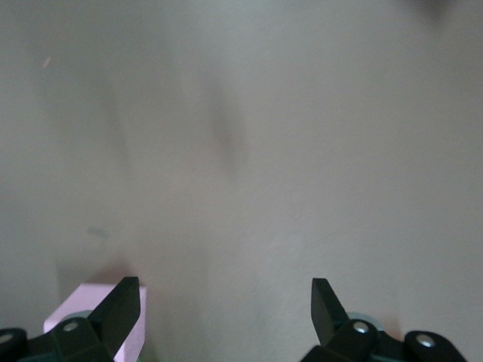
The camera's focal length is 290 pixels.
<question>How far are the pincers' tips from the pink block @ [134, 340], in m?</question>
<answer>0.148</answer>
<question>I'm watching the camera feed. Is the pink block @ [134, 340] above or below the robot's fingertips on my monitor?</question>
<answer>below</answer>
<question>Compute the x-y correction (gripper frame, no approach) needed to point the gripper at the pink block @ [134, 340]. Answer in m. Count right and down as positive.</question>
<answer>(-0.087, 0.084)</answer>
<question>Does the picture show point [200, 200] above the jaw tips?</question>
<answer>yes</answer>
